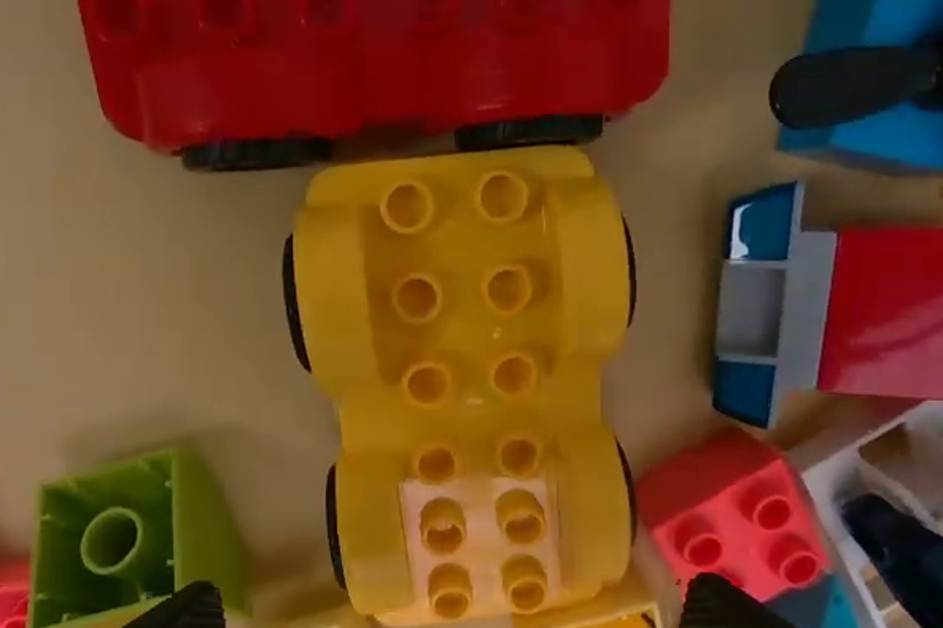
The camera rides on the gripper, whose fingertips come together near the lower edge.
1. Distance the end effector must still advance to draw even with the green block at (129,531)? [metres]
0.037 metres.
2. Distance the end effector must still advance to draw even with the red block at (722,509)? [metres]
0.039 metres.
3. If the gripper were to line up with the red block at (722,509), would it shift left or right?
Right.
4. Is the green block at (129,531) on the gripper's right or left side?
Left.
